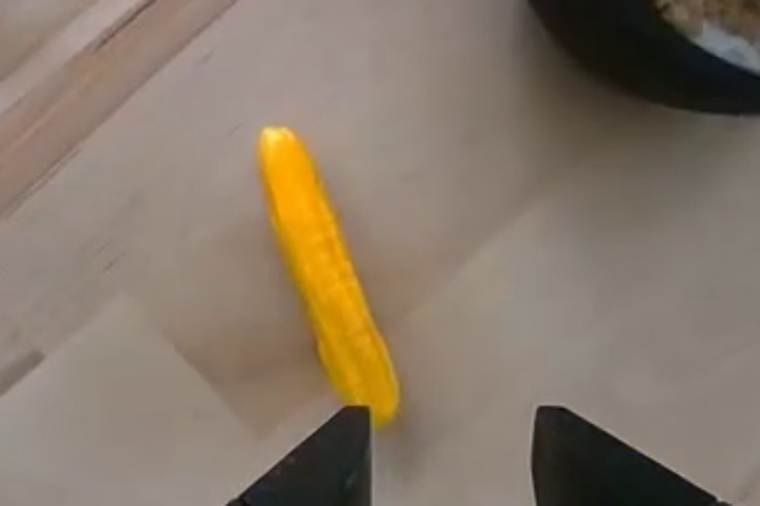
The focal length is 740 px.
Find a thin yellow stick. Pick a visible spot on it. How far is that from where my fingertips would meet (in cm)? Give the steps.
Where the fingertips would meet: at (466, 445), depth ≈ 11.0 cm
Thin yellow stick: at (325, 272), depth ≈ 15.4 cm
Ahead = object depth - fingertip depth = 15.4 - 11.0 = 4.4 cm
Right of the fingertips ≈ -2.5 cm
Down from the fingertips ≈ -2.8 cm
Distance = √(ahead² + right² + down²) = √(4.4² + (-2.5)² + (-2.8)²) = 5.8 cm
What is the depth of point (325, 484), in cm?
7.8
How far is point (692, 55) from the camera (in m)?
0.114
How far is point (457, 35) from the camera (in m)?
0.166
